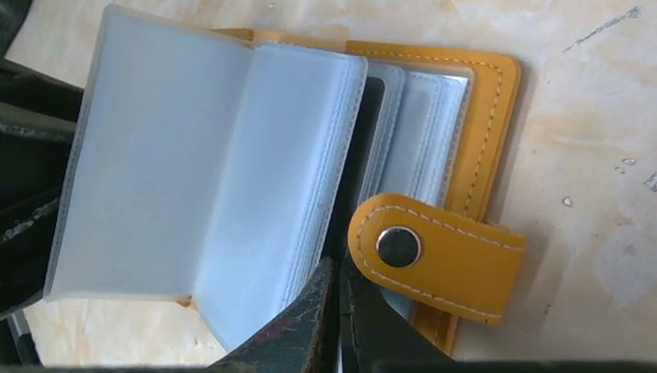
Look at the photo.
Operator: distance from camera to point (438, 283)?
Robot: roughly 0.117m
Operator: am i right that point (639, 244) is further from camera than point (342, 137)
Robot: nope
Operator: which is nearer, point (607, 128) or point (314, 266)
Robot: point (607, 128)
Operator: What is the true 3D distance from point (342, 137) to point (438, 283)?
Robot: roughly 0.044m
